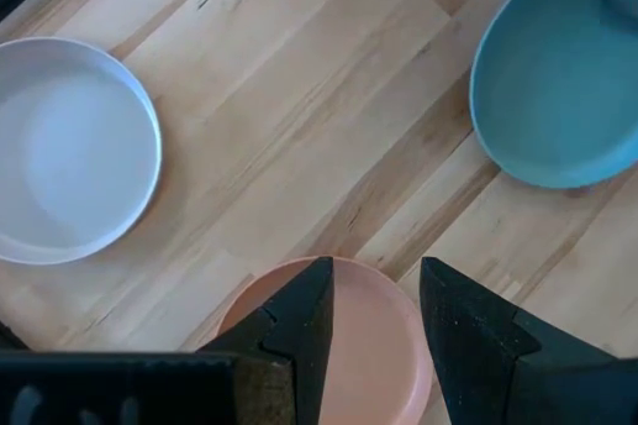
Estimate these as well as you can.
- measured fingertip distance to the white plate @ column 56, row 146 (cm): 35.4
